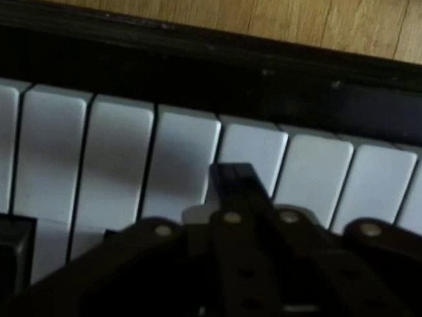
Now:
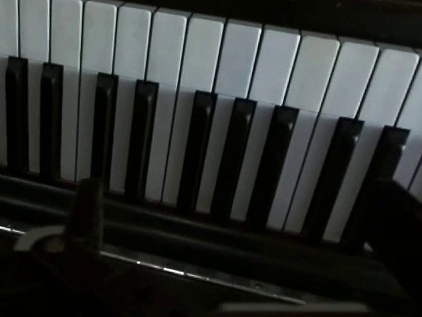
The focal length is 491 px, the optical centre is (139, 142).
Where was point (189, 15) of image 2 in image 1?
[90, 97]
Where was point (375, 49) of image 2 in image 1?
[410, 157]
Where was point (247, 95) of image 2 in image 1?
hidden
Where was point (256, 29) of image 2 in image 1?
[211, 123]
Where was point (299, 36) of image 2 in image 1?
[285, 135]
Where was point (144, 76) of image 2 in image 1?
[8, 207]
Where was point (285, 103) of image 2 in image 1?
hidden
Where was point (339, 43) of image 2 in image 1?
[352, 146]
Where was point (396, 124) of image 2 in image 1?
out of view
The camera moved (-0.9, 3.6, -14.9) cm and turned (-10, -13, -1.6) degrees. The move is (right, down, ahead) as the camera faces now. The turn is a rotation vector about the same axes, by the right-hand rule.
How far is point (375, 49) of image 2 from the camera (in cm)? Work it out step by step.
Match in image 1: (410, 157)
Lens distortion: small
Without the rotation = (410, 157) rotated by (10, 13, 1.6) degrees = (584, 76)
Disparity in x = 584 - 375 = 209 px
Pixels from centre = 584 - 139 = 445 px
Depth = (focal length * move right - pixels from centre * move ahead) / disparity = (491 * (-0.9) - 445 * (-14.9)) / 209 = (-441.9 - (-6630.5)) / 209 = 6188.6 / 209 = 29.6 cm
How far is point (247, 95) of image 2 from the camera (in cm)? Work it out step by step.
Match in image 1: hidden, so can't triangulate
Depth by eye: about 32.7 cm
